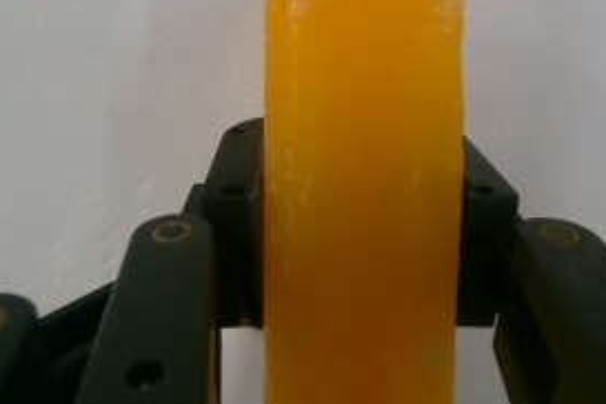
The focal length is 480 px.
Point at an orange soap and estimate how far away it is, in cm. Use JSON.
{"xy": [362, 152], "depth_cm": 7.6}
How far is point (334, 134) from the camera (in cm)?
7.6
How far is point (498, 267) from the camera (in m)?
0.083
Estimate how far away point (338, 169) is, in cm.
7.6
